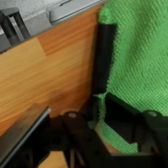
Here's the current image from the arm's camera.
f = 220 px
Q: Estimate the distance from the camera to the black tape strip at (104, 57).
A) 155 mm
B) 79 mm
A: A
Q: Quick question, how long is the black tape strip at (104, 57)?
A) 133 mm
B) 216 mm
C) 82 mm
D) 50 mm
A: D
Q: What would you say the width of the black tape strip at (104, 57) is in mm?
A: 13 mm
